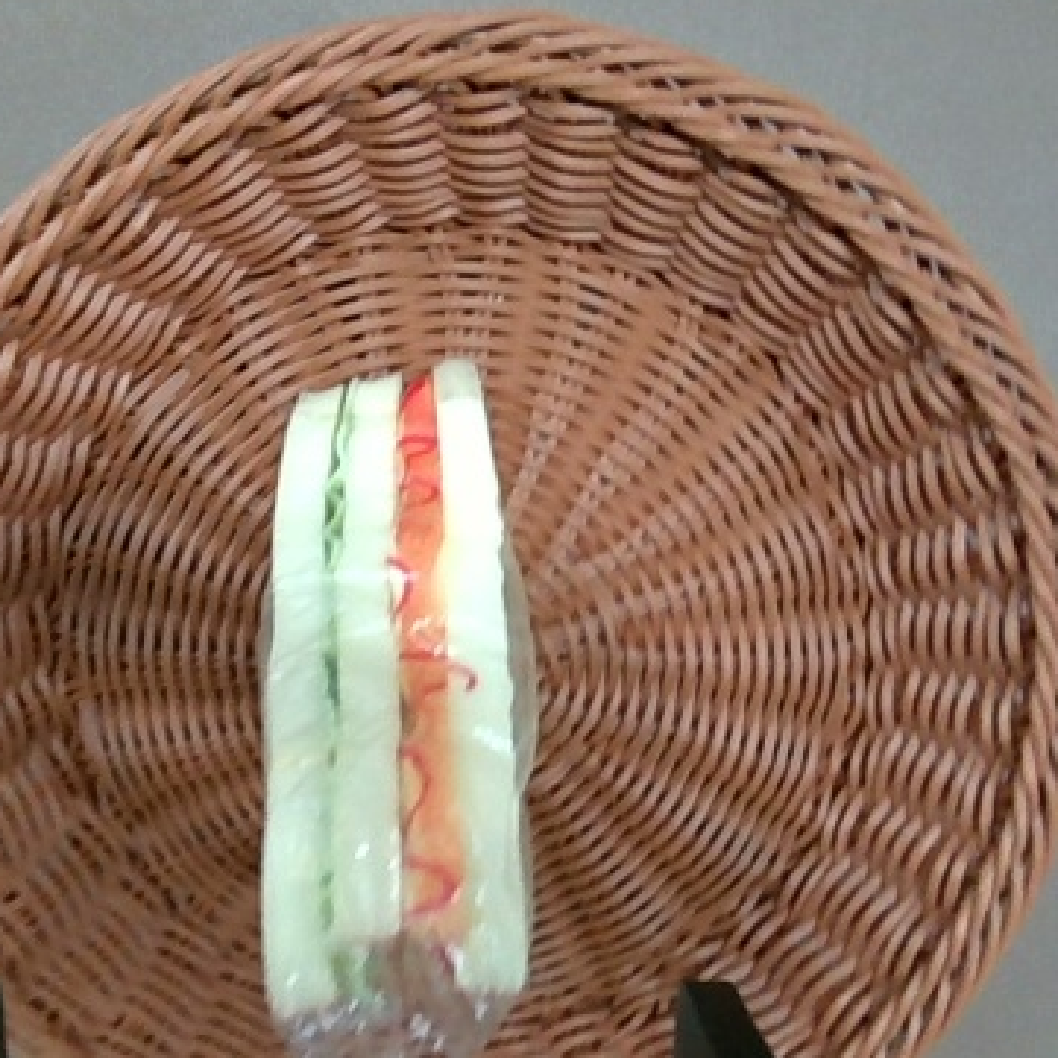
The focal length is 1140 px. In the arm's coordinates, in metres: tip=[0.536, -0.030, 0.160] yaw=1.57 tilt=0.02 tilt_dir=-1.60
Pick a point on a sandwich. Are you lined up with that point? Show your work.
Sandwich: at (391, 707)
Where the gripper would land: (365, 898)
Gap right in the picture ≈ 0.004 m
Gap up in the picture ≈ 0.029 m
Picture right, in the arm's axes = (cos(yaw), sin(yaw)) = (cos(1.57), sin(1.57)) = (0.001, 1.000)
Picture up, in the arm's axes = (-sin(yaw), cos(yaw)) = (-1.000, 0.001)
Move = gap right × picture right + gap up × picture up = 0.004 × (0.001, 1.000) + 0.029 × (-1.000, 0.001) = (-0.029, 0.004) m
Goal = tip + move = (0.536, -0.030) + (-0.029, 0.004) = (0.507, -0.026) m
Distance to move = √((-0.029)² + 0.004²) = 0.029 m
Lined up (within 0.02 m)? 0.029 ≥ 0.02, so no
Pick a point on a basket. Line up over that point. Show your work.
Basket: at (822, 646)
Where the gripper would land: (365, 898)
Gap right in the picture ≈ 0.113 m
Gap up in the picture ≈ 0.025 m
Picture right, in the arm's axes = (cos(yaw), sin(yaw)) = (cos(1.57), sin(1.57)) = (0.001, 1.000)
Picture up, in the arm's axes = (-sin(yaw), cos(yaw)) = (-1.000, 0.001)
Move = gap right × picture right + gap up × picture up = 0.113 × (0.001, 1.000) + 0.025 × (-1.000, 0.001) = (-0.025, 0.113) m
Goal = tip + move = (0.536, -0.030) + (-0.025, 0.113) = (0.511, 0.083) m
Distance to move = √((-0.025)² + 0.113²) = 0.116 m
Lined up before moving (within 0.02 m)? 0.116 ≥ 0.02, so no
